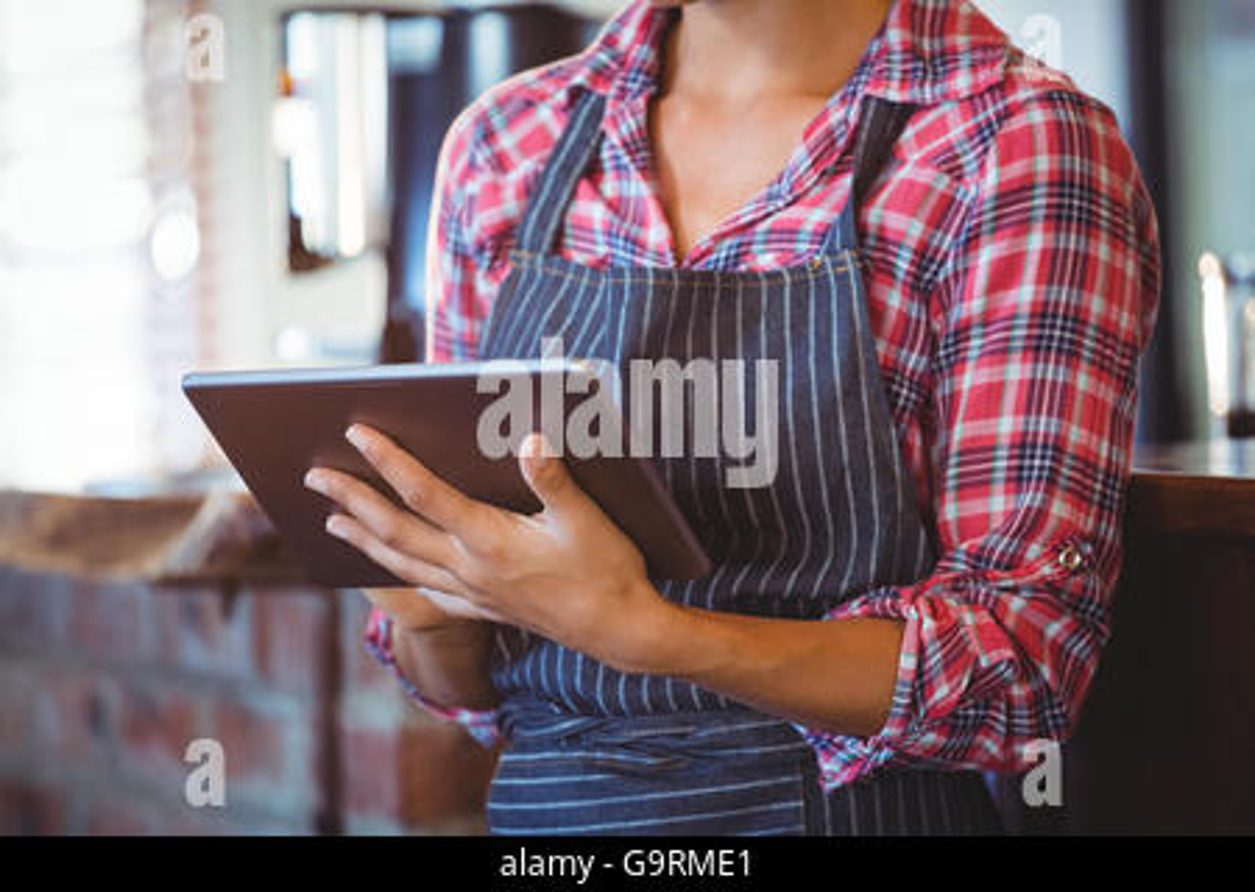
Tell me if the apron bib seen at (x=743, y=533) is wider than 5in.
Yes

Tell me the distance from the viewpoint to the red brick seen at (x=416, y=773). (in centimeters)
That's 161.0cm.

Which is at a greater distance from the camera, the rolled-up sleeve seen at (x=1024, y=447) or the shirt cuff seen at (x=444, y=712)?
Farther: the shirt cuff

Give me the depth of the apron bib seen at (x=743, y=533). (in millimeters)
The depth is 1280mm.

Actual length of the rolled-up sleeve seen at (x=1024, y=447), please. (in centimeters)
It comes to about 37.1cm.

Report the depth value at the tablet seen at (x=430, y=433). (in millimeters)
It's 1134mm away.

